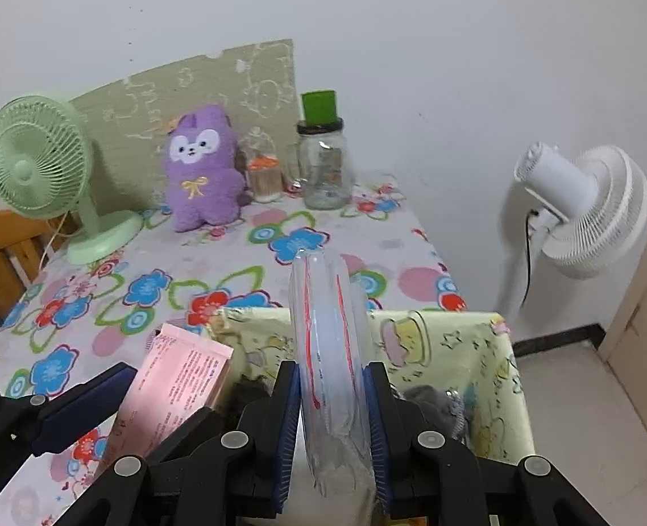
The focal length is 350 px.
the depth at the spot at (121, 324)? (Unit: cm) Roughly 38.1 centimetres from the viewpoint.
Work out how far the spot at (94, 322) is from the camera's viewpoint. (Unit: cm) It's about 38.9 centimetres away.
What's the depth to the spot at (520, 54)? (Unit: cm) Close to 53.1 centimetres.
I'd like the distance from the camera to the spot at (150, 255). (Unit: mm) Its depth is about 509 millimetres.
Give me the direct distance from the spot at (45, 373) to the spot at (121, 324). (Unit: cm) 12.7 centimetres or so.
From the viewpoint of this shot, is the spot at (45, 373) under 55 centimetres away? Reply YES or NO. YES
